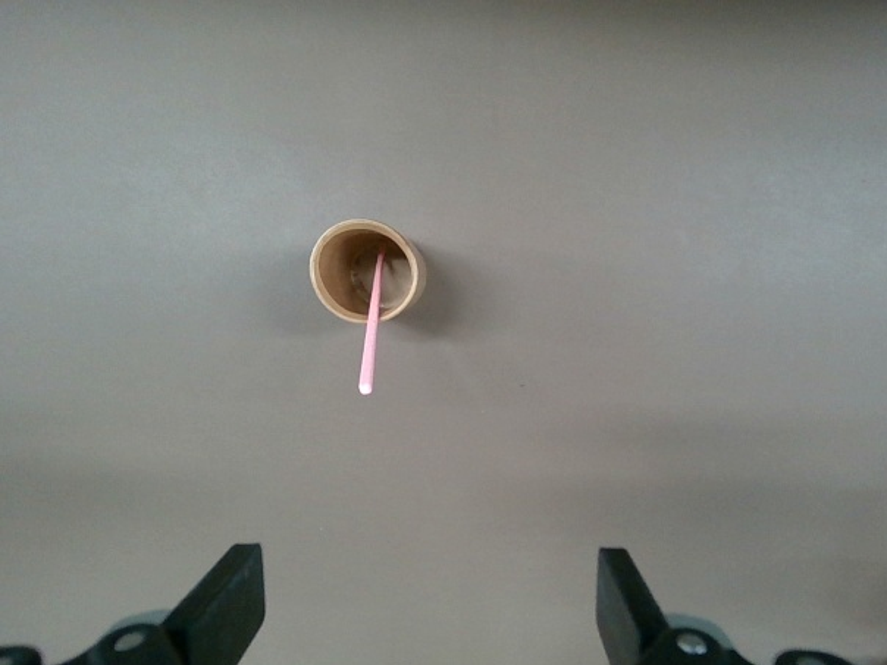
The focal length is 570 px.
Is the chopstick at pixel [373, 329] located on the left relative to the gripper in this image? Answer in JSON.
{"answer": true}
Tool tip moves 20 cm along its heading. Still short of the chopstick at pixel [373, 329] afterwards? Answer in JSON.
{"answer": true}
